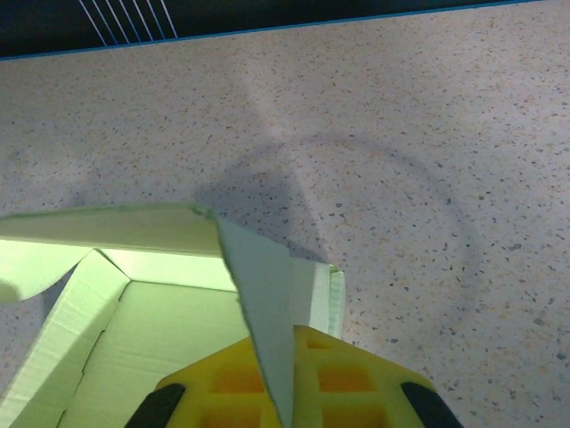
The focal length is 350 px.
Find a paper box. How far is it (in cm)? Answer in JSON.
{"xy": [171, 283], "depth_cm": 22.5}
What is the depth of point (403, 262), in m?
0.210
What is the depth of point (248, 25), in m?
0.444
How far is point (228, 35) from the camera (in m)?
0.415
